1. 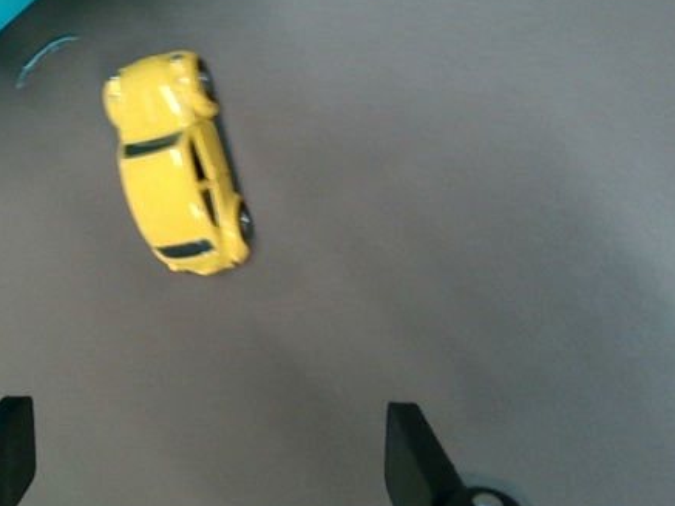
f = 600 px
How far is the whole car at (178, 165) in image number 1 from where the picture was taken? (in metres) around 0.260m
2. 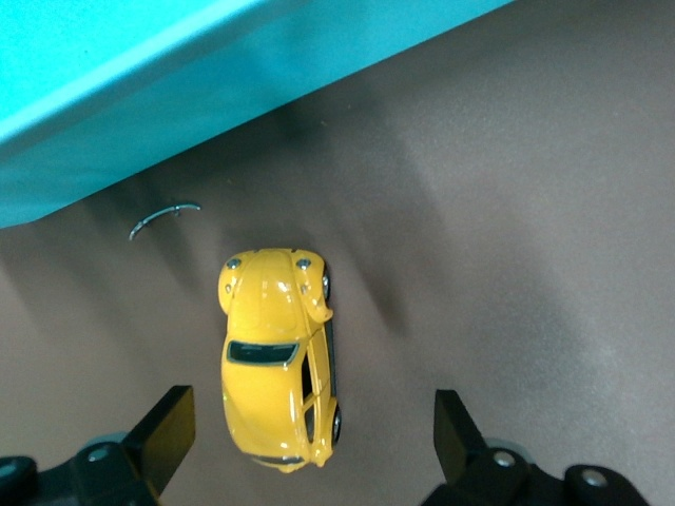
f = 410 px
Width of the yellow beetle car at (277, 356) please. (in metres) around 0.050m
